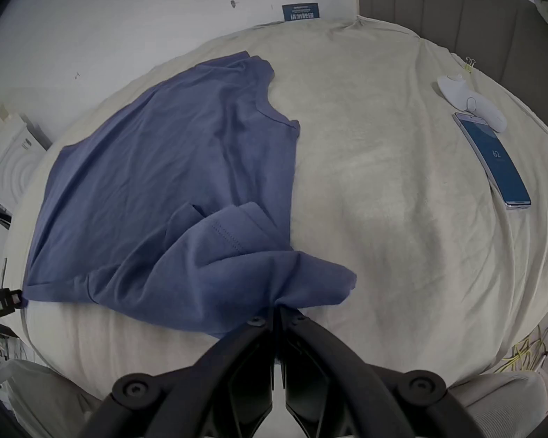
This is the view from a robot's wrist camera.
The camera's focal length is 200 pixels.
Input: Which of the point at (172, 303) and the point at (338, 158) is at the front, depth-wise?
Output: point at (172, 303)
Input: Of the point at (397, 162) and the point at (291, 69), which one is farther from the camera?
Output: point at (291, 69)
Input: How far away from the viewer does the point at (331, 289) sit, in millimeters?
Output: 115
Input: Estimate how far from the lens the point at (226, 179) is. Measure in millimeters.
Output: 170
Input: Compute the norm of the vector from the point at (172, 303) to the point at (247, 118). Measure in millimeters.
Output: 199
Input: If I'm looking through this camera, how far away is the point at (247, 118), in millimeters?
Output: 208
